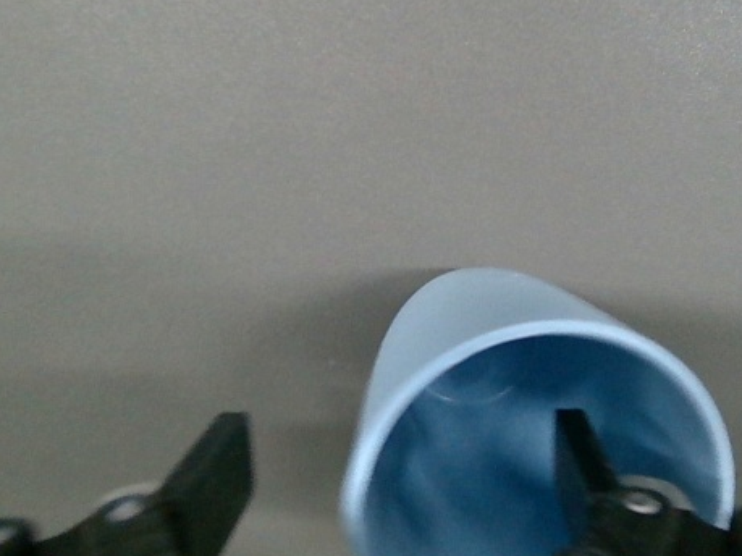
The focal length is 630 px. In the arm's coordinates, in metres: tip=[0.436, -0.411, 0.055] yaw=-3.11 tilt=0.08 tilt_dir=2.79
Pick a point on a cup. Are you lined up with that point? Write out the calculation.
Cup: at (471, 322)
Going straight down, the gripper lands at: (403, 453)
Error right in the picture: about 0.016 m
Error up in the picture: about 0.040 m
Picture right, in the arm's axes = (cos(yaw), sin(yaw)) = (cos(-3.11), sin(-3.11)) = (-1.000, -0.032)
Picture up, in the arm's axes = (-sin(yaw), cos(yaw)) = (0.032, -1.000)
Move = error right * picture right + error up * picture up = 0.016 * (-1.000, -0.032) + 0.040 * (0.032, -1.000) = (-0.015, -0.041) m
Goal = tip + move = (0.436, -0.411) + (-0.015, -0.041) = (0.421, -0.452) m
Length of the move = sqrt((-0.015)^2 + (-0.041)^2) = 0.044 m
Lined up (within 0.02 m)? 0.044 >= 0.02, so no
